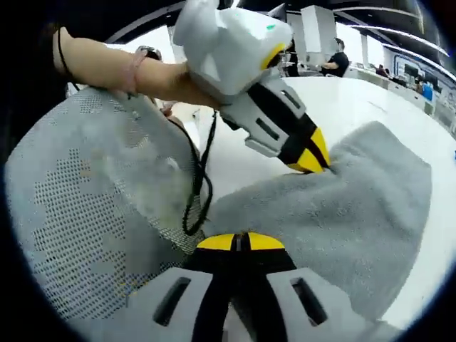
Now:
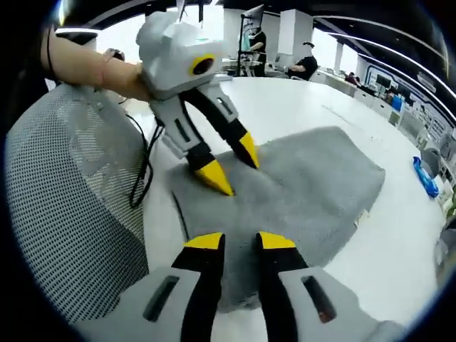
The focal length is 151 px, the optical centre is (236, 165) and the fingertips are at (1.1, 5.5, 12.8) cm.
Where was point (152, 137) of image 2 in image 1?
[204, 148]
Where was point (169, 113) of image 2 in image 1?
[245, 114]
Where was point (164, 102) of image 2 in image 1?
[234, 104]
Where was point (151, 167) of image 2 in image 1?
[209, 183]
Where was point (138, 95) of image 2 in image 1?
[190, 99]
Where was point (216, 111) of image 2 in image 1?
[282, 106]
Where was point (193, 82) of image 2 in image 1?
[259, 76]
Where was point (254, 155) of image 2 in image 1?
[326, 153]
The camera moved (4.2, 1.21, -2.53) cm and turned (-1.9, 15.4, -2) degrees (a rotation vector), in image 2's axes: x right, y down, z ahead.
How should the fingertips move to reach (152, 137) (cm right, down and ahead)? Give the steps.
Match in image 1: (204, 148)
Lens distortion: too large to triangulate
Depth ~ 25.6 cm
Right of the camera ~ -16.2 cm
Down from the camera ~ -5.5 cm
Offset = (right, down, depth) - fingertips = (-16.2, -5.5, 25.6) - (1.1, 5.5, 12.8) = (-17.3, -11.0, 12.8) cm
Between the fingers? no
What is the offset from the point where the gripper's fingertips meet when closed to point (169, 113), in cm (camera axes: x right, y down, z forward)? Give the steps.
Match in image 1: (245, 114)
Lens distortion: too large to triangulate
Depth ~ 13.7 cm
Right of the camera ~ -6.9 cm
Down from the camera ~ -5.4 cm
Offset = (right, down, depth) - fingertips = (-6.9, -5.4, 13.7) - (1.1, 5.5, 12.8) = (-8.0, -10.9, 0.9) cm
Between the fingers? no
